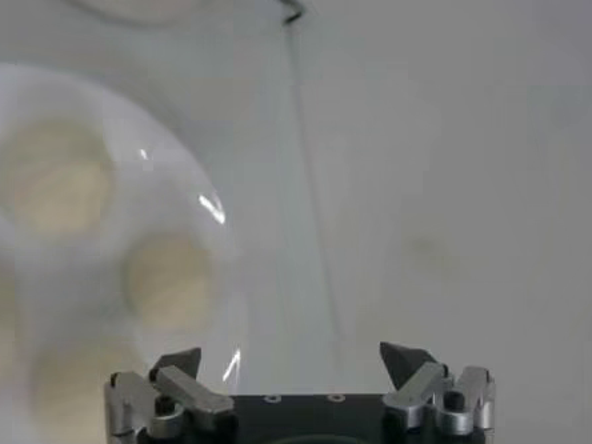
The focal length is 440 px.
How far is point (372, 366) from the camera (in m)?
0.571
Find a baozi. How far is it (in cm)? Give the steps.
Position in the image: (171, 280)
Edges: (168, 235), (168, 327)
Apparent size = 327 − 235 = 92 px
Real size ≈ 7.9 cm
Depth = focal length × real size / apparent size = 440 × 7.9 / 92 = 37.8 cm
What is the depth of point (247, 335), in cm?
44.4
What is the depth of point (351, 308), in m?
0.586
